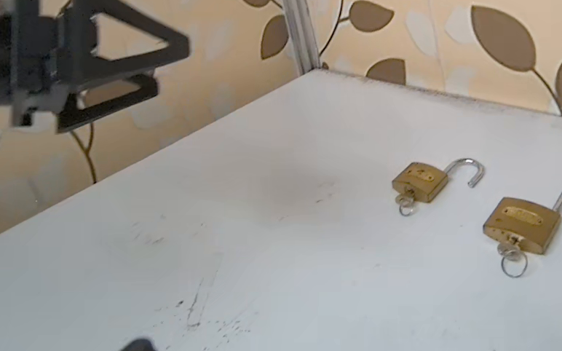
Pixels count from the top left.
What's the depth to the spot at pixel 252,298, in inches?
Roughly 18.5 inches.

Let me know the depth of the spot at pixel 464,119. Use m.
It's roughly 0.617 metres from the lens.

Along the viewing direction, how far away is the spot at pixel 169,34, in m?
Roughly 0.368 metres from the viewpoint.

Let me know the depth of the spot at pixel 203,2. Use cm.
Its depth is about 83.7 centimetres.

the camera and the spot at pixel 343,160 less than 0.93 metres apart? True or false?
True.

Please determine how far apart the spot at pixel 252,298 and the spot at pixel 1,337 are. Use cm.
Around 22.7 centimetres.

